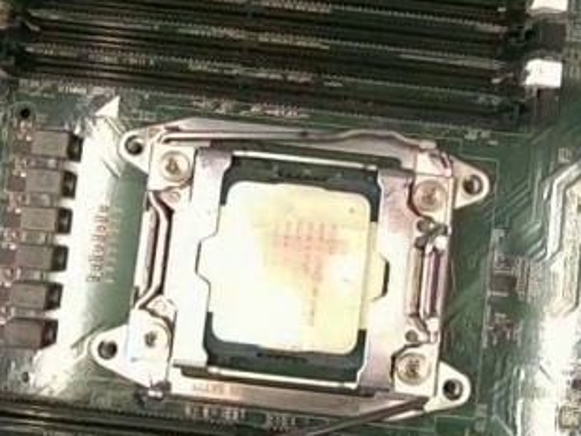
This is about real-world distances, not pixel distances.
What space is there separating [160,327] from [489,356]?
0.297 ft

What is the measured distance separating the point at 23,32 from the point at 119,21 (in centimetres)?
2.7

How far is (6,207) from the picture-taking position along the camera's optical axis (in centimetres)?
20.9

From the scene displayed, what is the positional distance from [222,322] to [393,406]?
0.171 ft

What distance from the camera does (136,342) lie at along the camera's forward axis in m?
0.202

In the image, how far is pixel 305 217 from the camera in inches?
7.91

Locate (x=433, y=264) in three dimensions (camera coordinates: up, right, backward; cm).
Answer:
(-1.2, 3.9, -20.2)

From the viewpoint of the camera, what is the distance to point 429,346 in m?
0.202

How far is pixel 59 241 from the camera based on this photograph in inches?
8.21

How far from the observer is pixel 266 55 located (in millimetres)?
209

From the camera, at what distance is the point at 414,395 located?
203 millimetres

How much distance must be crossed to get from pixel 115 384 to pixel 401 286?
0.083 metres

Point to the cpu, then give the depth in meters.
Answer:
[284, 267], 0.200 meters

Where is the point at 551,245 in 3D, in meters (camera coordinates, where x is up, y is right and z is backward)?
(-0.008, 0.074, -0.209)

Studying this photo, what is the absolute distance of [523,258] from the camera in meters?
0.209
